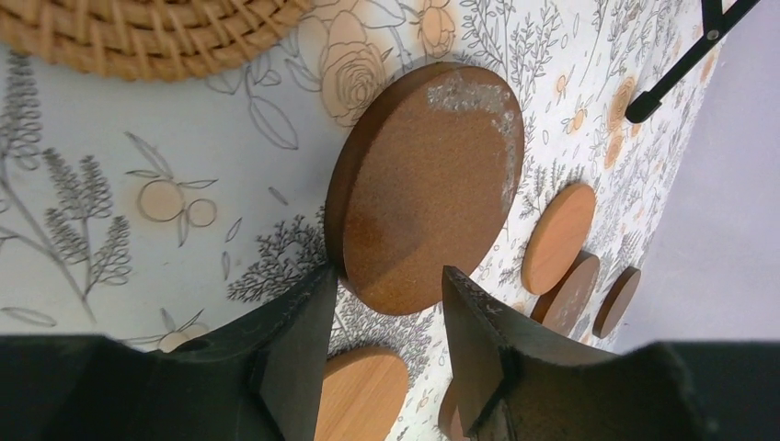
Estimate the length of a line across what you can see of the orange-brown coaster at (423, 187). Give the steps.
True size ≈ 10.0 cm
Edge pixels: (364, 303), (481, 69)
Apparent size = √((481 - 364)² + (303 - 69)²) = 262 px
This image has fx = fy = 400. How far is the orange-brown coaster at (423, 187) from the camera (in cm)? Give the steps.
Distance = focal length × true size / apparent size = 400 × 10.0 / 262 = 15.3 cm
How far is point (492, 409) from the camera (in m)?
0.075
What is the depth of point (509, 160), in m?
0.185
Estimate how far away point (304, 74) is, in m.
0.114
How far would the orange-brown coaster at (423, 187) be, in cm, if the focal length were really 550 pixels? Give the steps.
Distance = focal length × true size / apparent size = 550 × 10.0 / 262 = 21.0 cm
